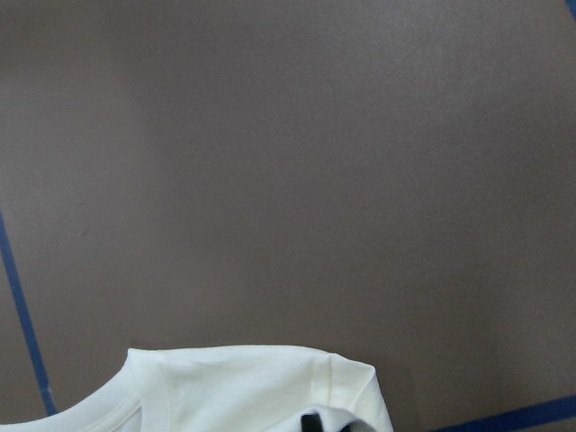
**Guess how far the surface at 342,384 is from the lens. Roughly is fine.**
The depth is 23 cm.

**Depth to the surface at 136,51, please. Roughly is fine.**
Somewhere near 29 cm.

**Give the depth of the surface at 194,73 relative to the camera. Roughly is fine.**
27 cm from the camera.

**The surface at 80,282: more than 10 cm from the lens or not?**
yep

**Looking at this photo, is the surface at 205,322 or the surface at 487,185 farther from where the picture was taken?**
The surface at 205,322.

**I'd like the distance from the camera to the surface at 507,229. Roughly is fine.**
Roughly 21 cm.

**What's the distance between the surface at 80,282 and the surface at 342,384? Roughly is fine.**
19 cm

